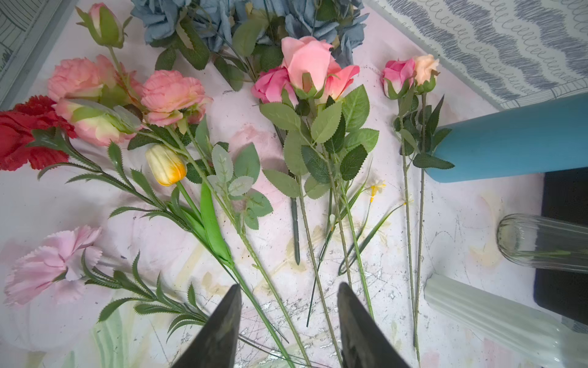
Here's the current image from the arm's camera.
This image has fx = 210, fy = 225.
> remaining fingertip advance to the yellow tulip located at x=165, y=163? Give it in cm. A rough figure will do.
14cm.
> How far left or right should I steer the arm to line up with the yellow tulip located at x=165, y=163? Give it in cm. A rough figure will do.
Left 13cm.
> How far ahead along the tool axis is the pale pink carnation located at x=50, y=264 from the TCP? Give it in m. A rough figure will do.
0.06m.
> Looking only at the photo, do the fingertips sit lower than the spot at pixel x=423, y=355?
No.
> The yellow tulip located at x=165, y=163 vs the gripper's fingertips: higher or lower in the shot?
Higher.
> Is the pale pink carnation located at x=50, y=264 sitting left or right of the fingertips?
Left.
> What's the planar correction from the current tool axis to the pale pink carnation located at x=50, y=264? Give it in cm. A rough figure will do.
Left 21cm, down 5cm.
